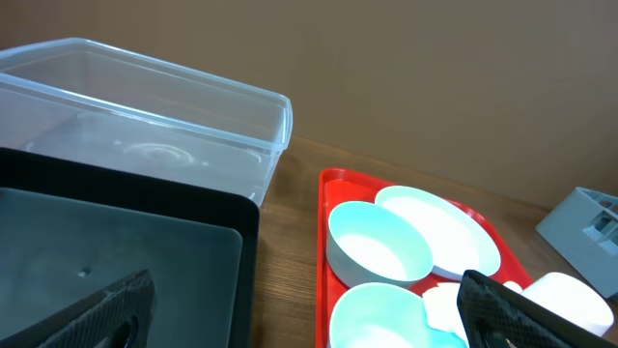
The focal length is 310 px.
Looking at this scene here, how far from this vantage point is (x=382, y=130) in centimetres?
61.7

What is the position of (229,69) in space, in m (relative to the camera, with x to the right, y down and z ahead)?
(-0.145, -0.191, 0.565)

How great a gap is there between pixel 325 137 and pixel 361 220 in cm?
27.2

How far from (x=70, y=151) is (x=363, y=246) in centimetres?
34.6

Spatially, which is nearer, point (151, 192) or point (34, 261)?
point (34, 261)

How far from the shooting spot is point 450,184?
0.656 metres

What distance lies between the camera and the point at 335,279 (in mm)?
331

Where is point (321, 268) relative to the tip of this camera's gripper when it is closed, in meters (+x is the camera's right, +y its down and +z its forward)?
(0.013, 0.062, 0.225)

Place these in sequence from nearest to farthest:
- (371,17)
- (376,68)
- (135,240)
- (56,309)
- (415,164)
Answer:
(56,309) → (135,240) → (371,17) → (376,68) → (415,164)

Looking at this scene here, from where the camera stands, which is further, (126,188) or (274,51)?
(274,51)

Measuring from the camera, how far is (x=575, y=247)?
52.0 centimetres

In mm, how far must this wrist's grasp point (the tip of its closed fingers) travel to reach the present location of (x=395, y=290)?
209

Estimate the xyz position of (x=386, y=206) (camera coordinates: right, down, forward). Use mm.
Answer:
(118, 49, 482)

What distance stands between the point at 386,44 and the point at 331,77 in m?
0.109

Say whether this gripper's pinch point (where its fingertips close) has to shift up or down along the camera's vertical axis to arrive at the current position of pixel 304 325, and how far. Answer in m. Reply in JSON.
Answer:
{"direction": "down", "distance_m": 0.100}

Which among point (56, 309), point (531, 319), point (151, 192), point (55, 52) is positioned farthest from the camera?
point (55, 52)

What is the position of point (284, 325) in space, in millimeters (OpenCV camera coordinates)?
(-22, 131, 272)

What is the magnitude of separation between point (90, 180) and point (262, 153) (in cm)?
17.1

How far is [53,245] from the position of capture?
0.875ft

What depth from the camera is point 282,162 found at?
514 millimetres

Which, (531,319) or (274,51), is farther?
(274,51)

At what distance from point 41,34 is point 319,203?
0.572m

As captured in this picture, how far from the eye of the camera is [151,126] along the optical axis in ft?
1.020

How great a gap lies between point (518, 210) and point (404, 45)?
1.363ft

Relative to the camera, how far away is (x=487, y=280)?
0.272 ft

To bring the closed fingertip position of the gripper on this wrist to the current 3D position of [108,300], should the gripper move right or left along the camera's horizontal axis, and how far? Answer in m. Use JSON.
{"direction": "left", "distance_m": 0.047}

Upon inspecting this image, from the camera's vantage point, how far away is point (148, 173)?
0.343 metres
